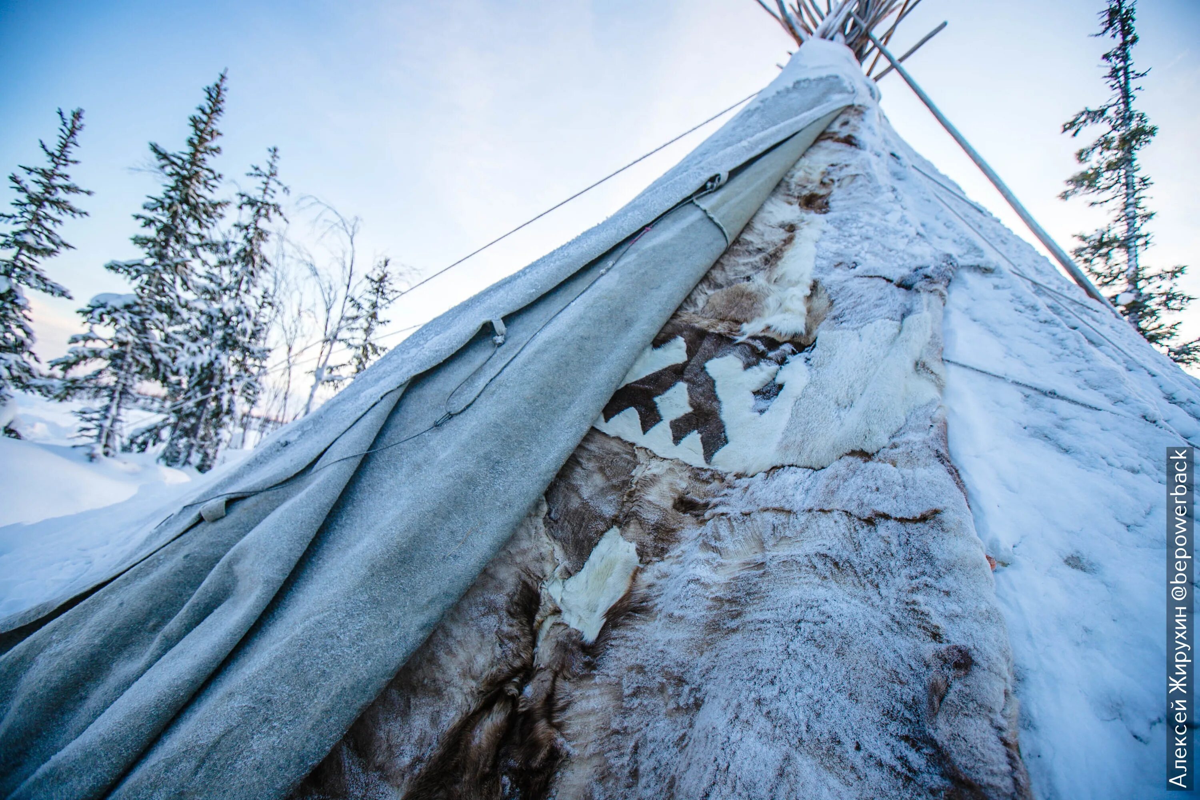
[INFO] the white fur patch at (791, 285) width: 0.17 m
